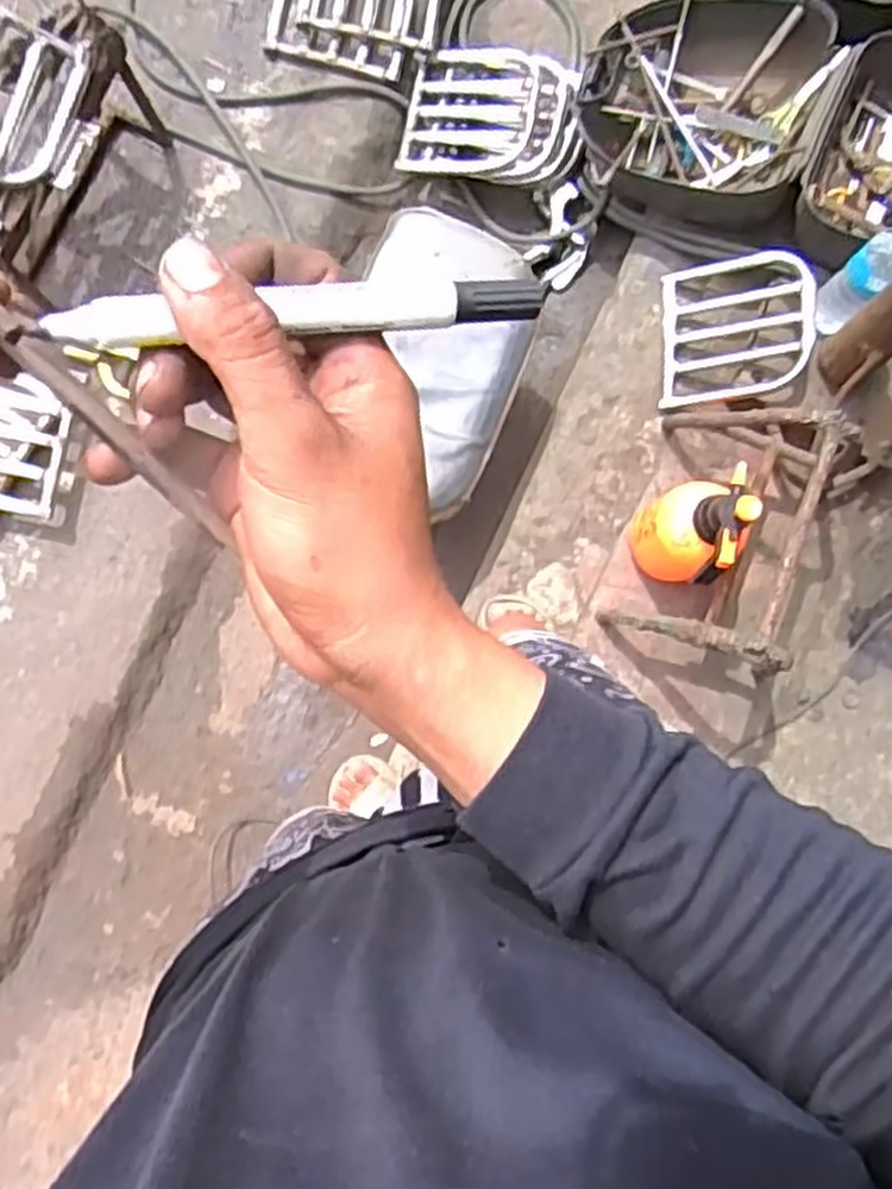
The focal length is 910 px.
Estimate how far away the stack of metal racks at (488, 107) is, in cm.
166.1
